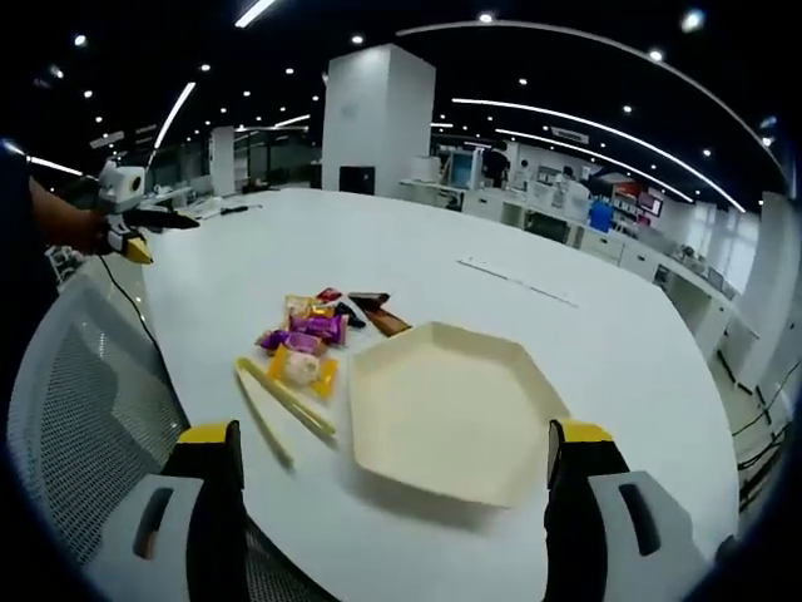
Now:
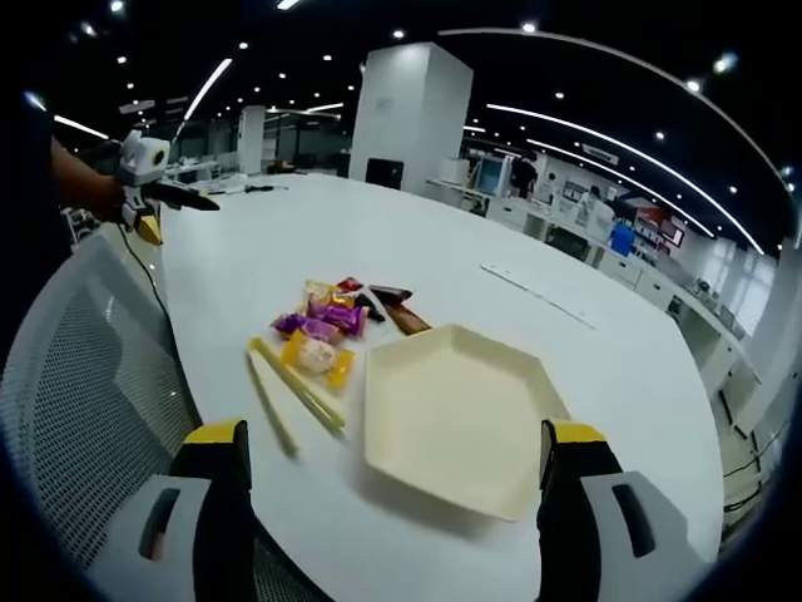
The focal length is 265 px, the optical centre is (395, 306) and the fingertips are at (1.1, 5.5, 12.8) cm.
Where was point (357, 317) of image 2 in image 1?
[338, 326]
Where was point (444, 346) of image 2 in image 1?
[424, 344]
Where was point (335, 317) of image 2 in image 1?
[316, 329]
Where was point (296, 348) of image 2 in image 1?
[281, 362]
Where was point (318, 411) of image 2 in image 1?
[309, 421]
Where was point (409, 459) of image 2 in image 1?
[399, 458]
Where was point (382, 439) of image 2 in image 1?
[371, 441]
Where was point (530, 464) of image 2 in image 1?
[525, 453]
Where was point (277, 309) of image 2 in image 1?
[261, 325]
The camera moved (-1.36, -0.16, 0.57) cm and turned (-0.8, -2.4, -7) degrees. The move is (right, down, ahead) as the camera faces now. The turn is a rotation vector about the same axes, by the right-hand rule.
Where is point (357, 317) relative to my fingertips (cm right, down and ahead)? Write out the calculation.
In image 1: (338, 326)
Lens distortion: small
Corrected for the turn = (338, 326) rotated by (0.8, 2.4, 7) degrees = (348, 316)
Disparity in x = 348 − 357 = -9 px, too small to triangulate
Estimated depth ≈ 31.2 cm
Right of the camera = (x − centre x) × depth ÷ focal length = (357 − 395) × 31.2 ÷ 265 = -4.5 cm
Down from the camera = (y − centre y) × depth ÷ focal length = (317 − 306) × 31.2 ÷ 265 = 1.3 cm
Offset = (right, down, depth) − fingertips = (-4.5, 1.3, 31.2) − (1.1, 5.5, 12.8) = (-5.6, -4.2, 18.4) cm
Would the fingertips close on that exact spot? no
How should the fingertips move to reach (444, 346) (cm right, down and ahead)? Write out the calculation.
In image 1: (424, 344)
Lens distortion: small
Corrected for the turn = (424, 344) rotated by (0.8, 2.4, 7) degrees = (431, 344)
Disparity in x = 431 − 444 = -13 px
Pixels from centre = 431 − 395 = 36 px
Depth = (focal length × move right − pixels from centre × move ahead) ÷ disparity = (265 × (-1.36) − 36 × 0.57) ÷ (-13) = (-360.4 − 20.52) ÷ (-13) = -380.92 ÷ (-13) = 29.3 cm
Right of the camera = (x − centre x) × depth ÷ focal length = (444 − 395) × 29.3 ÷ 265 = 5.4 cm
Down from the camera = (y − centre y) × depth ÷ focal length = (346 − 306) × 29.3 ÷ 265 = 4.4 cm
Offset = (right, down, depth) − fingertips = (5.4, 4.4, 29.3) − (1.1, 5.5, 12.8) = (4.3, -1.1, 16.5) cm
Would the fingertips close on that exact spot? no
